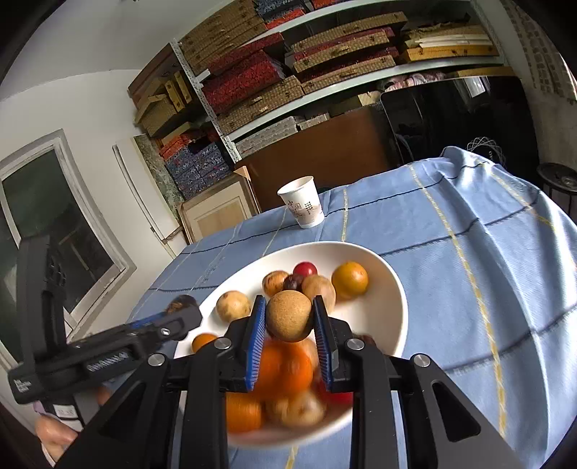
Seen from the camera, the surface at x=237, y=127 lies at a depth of 45.9 inches.
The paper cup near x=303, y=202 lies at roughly 15.7 inches from the camera.
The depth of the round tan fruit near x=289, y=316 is 4.5 inches.
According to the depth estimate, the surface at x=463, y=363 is 4.5 inches from the camera.
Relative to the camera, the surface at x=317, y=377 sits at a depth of 5.2 inches.
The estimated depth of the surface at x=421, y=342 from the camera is 6.0 inches.
